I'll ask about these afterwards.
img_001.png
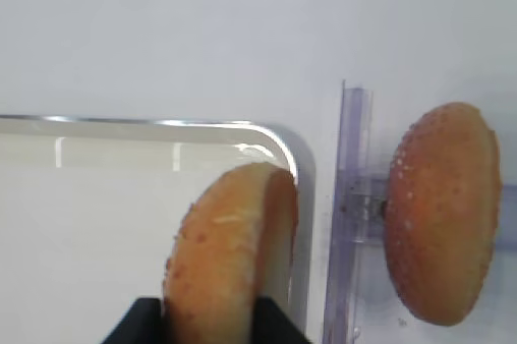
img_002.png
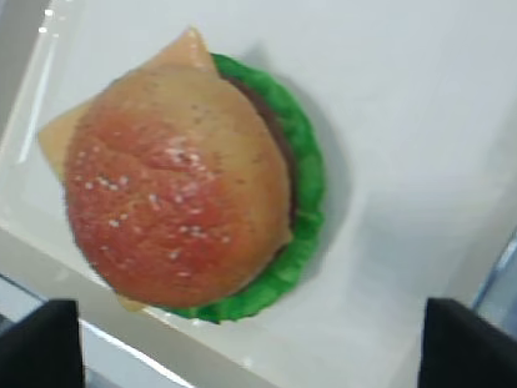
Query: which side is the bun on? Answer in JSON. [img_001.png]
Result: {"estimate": "right"}
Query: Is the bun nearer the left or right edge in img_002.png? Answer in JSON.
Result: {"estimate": "left"}
